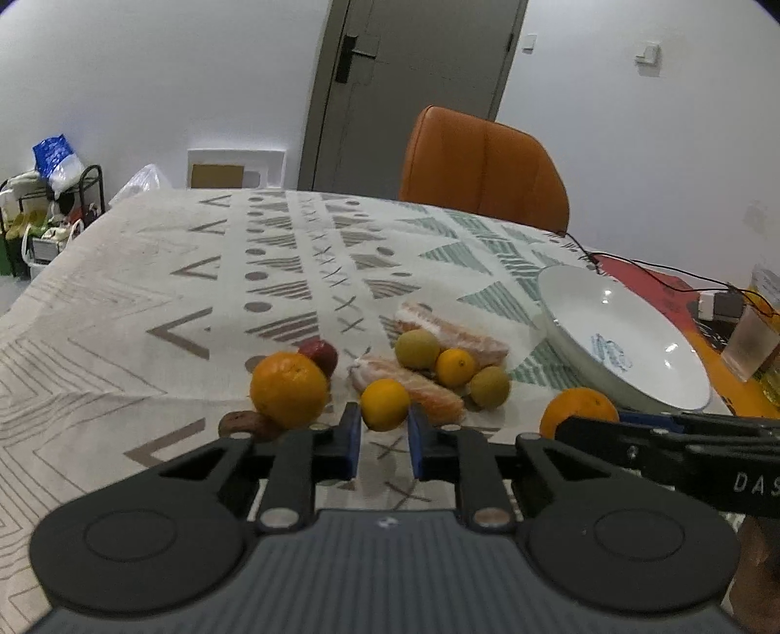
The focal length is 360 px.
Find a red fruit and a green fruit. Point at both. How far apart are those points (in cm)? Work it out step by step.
Red fruit: at (315, 348), depth ≈ 20.0 cm
Green fruit: at (418, 348), depth ≈ 22.6 cm
Offset across the image ≈ 6.0 cm
Depth offset = 22.6 − 20.0 = 2.6 cm
Straight-line distance = √(offset across the image² + depth offset²) = √(6.0² + 2.6²) = 6.5 cm
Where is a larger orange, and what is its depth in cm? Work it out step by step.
Pixel: (288, 388)
Edge pixels: (256, 367), (322, 410)
Apparent size = √((322 − 256)² + (410 − 367)²) = 79 px
Physical size ≈ 3.9 cm
Distance = focal length × physical size / apparent size = 360 × 3.9 / 79 = 17.8 cm
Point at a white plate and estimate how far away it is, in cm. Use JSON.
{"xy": [615, 340], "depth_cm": 32.3}
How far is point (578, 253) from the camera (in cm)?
51.1
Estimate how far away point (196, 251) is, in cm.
28.8
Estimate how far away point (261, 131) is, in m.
1.380
